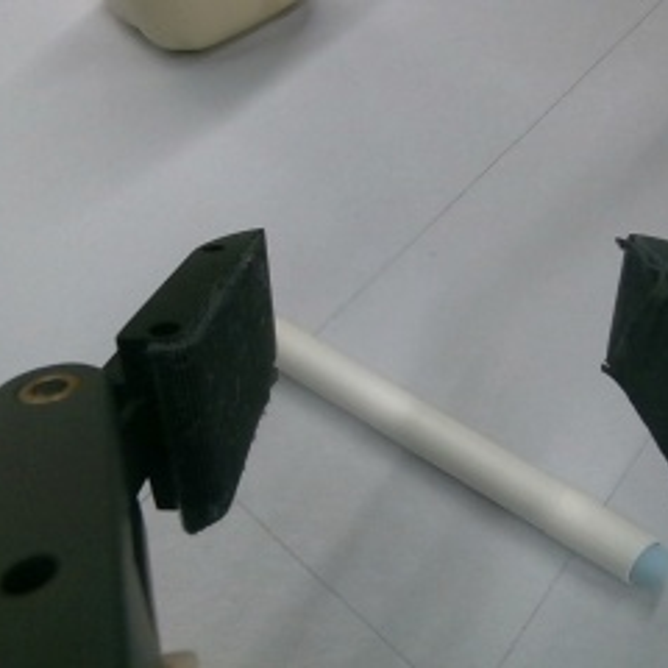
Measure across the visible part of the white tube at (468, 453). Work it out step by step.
Real size ~ 1.2 cm
Opposite edges: (455, 475), (480, 434)
Size in the image = sqrt((480 - 455)**2 + (475 - 434)**2) = 48 px
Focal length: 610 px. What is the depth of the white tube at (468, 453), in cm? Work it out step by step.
Depth = focal length * real size / size in the image = 610 * 1.2 / 48 = 15.2 cm
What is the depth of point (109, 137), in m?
0.23
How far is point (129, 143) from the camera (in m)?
0.22
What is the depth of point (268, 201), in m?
0.21
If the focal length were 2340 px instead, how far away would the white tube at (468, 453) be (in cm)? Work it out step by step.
Depth = focal length * real size / size in the image = 2340 * 1.2 / 48 = 58.5 cm
